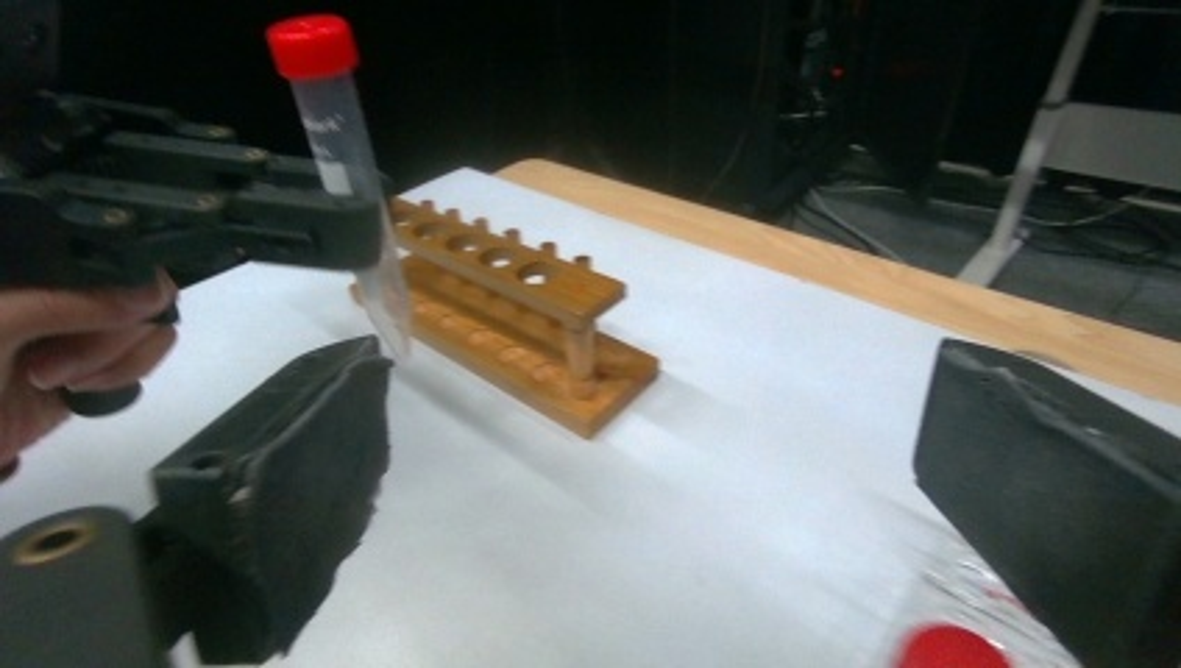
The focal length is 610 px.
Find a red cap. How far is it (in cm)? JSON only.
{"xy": [313, 48], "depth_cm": 16.5}
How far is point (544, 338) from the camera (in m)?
0.388
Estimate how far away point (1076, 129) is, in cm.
134.6
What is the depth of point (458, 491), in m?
0.314
